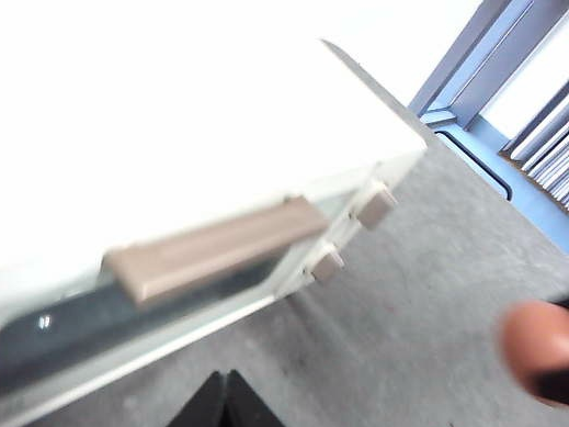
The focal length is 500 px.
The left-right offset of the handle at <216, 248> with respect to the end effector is 0.006 m left.
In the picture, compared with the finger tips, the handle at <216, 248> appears higher.
